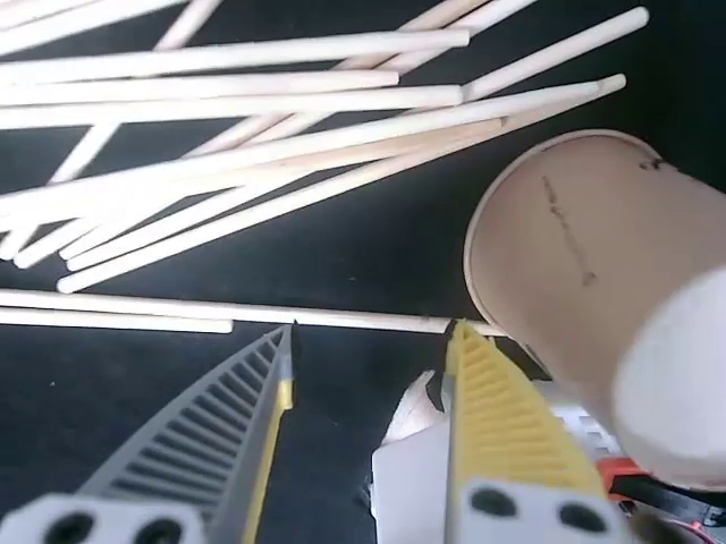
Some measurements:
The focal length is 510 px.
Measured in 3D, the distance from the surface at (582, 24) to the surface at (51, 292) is 0.20 metres.
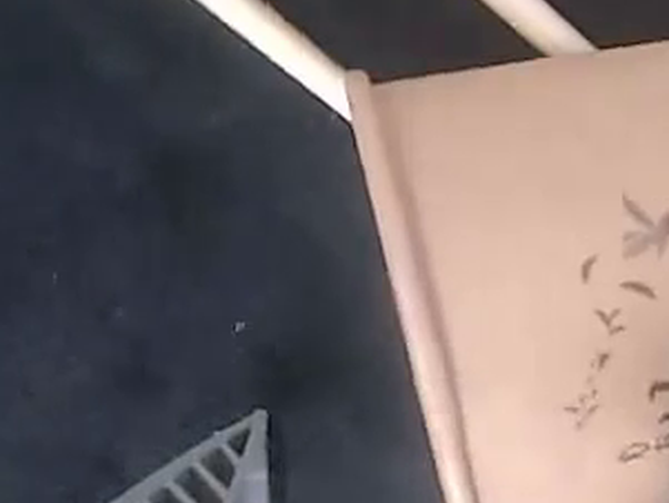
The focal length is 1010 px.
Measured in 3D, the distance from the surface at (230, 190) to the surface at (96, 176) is 0.02 metres.
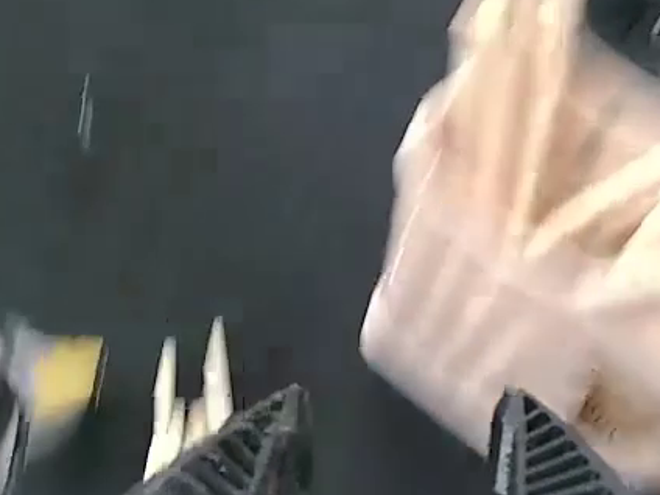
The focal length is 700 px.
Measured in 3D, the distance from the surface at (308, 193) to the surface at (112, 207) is 0.09 metres.
